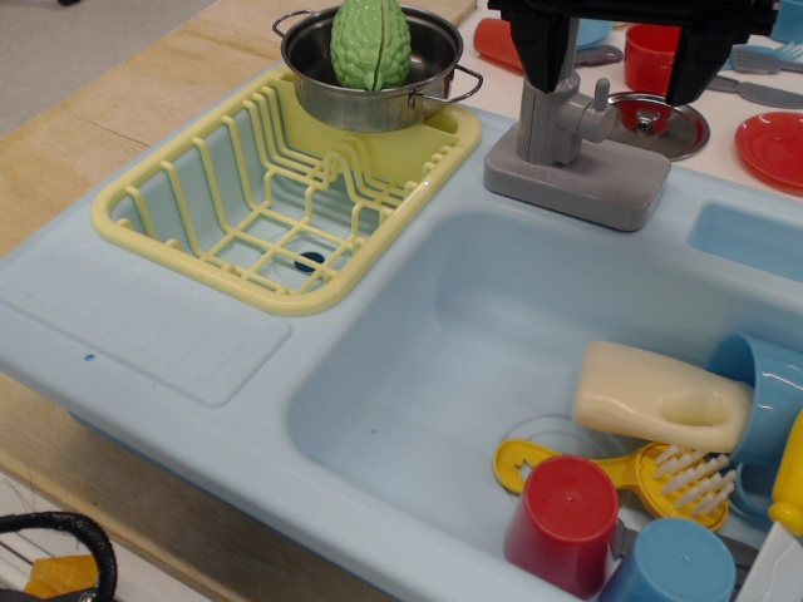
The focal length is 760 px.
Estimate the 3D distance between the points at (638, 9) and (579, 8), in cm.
2.1
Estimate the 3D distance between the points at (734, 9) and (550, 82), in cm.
7.6
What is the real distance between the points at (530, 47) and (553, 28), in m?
0.011
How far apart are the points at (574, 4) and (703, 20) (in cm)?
4.6
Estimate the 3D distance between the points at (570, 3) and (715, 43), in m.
0.053
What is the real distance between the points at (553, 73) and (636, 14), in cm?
4.4
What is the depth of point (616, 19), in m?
0.282
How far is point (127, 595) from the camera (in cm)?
26.2
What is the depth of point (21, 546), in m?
0.273
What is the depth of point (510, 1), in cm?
28.9
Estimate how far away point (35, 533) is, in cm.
27.6
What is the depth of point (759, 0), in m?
0.258
